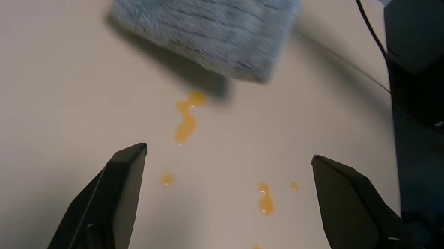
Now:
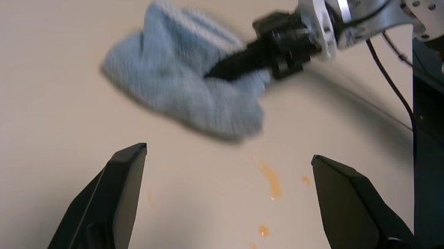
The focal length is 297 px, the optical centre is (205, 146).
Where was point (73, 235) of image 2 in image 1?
on the gripper
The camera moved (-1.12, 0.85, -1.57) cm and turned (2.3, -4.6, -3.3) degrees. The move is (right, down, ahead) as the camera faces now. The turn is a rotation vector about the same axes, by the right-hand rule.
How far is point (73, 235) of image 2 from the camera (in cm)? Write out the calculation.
In image 1: it moves with the camera, so can't triangulate
Depth by eye ≈ 7.1 cm
